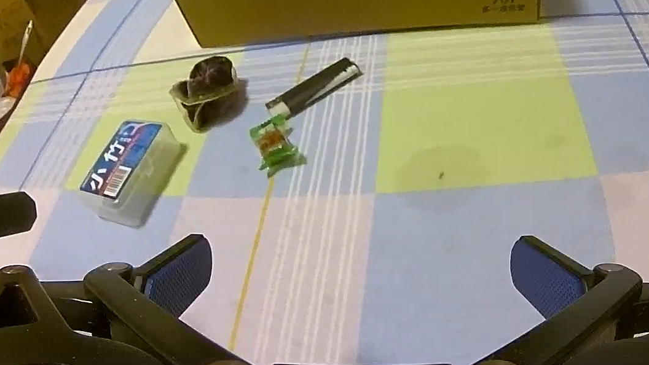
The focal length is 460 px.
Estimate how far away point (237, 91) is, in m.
0.401
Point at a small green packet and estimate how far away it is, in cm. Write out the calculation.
Position in the image: (278, 154)
Opposite edges: (263, 122), (284, 168)
Apparent span = √((284 − 263)² + (168 − 122)²) = 51 px
Actual span ≈ 3.7 cm
Depth = focal length × actual span / apparent span = 460 × 3.7 / 51 = 33.4 cm
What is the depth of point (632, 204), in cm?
24.9
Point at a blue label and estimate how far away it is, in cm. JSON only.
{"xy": [115, 165], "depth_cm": 32.1}
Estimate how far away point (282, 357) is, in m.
0.234
